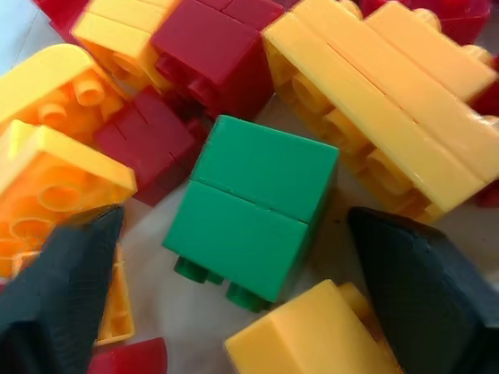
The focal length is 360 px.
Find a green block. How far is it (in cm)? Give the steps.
Location: (279, 170)
Endpoints: (207, 142), (327, 188)
Apparent size = sqrt((327 - 207)^2 + (188 - 142)^2) = 129 px
Real size: about 3.2 cm
Distance from the camera = focal length * real size / apparent size = 360 * 3.2 / 129 = 8.9 cm
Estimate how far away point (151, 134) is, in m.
0.109
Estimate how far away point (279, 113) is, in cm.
11.4
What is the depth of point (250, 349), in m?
0.073
